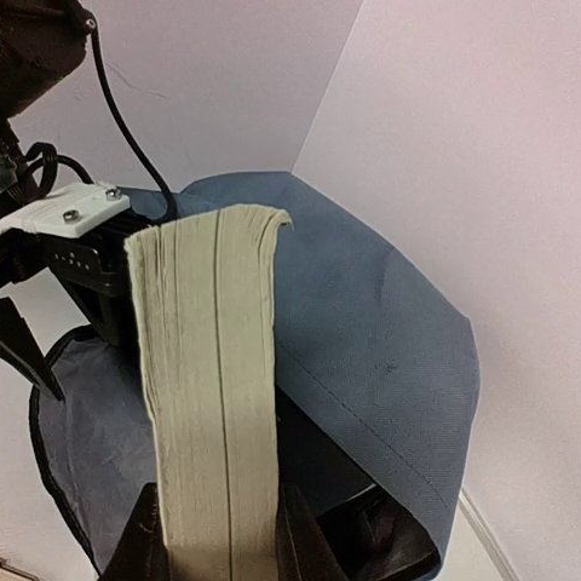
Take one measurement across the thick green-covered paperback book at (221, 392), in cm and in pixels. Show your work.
Actual size ~ 2.6 cm
Endpoints: (143, 392), (274, 392)
Size in the image = 274 - 143 = 131 px
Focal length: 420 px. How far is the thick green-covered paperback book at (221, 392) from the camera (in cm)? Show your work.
Distance from the camera = focal length * actual size / size in the image = 420 * 2.6 / 131 = 8.3 cm
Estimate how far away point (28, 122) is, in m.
0.546
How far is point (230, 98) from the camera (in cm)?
68.6
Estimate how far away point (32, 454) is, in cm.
42.5
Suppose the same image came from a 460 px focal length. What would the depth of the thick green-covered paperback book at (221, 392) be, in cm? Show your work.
Distance from the camera = focal length * actual size / size in the image = 460 * 2.6 / 131 = 9.1 cm
